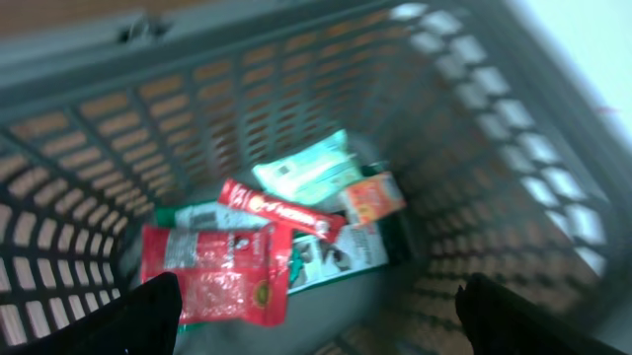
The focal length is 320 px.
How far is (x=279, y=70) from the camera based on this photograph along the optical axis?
26.5 cm

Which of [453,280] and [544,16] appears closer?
[453,280]

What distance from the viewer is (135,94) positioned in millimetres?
210

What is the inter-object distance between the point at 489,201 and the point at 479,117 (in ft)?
0.294

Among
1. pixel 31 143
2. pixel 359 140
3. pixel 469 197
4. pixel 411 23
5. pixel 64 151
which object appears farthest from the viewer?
pixel 359 140

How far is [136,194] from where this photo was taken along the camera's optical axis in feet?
1.067

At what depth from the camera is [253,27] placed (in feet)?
0.693

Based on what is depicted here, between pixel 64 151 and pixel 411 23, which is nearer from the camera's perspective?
pixel 64 151

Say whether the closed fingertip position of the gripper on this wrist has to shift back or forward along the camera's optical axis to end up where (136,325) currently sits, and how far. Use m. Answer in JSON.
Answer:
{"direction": "back", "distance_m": 0.022}

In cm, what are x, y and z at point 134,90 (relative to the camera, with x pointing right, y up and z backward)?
(-11.9, 5.7, -20.7)

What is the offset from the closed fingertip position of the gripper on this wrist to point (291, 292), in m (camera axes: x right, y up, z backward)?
(-0.031, -0.102, -0.285)

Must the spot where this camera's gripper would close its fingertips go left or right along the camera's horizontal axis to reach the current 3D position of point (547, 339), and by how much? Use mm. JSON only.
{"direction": "right", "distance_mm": 45}

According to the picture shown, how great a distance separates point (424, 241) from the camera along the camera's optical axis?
1.405ft

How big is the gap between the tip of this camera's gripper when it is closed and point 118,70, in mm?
179

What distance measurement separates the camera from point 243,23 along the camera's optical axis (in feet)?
0.675

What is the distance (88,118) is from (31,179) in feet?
0.226

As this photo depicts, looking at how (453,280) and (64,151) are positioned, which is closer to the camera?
(64,151)

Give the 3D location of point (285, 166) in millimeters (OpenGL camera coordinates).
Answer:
(-42, 15, -411)

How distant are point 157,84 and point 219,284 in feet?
0.709

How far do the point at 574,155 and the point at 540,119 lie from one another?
3.5 cm

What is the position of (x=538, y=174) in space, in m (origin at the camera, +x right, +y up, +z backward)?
(0.183, 0.003, -0.264)

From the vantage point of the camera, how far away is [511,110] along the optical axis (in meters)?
0.262

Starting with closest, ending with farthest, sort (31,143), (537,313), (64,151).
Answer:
(537,313)
(31,143)
(64,151)

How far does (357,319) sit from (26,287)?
315 mm

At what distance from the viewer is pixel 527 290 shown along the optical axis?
10.50 inches

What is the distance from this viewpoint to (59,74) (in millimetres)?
173

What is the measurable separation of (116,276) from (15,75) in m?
0.245
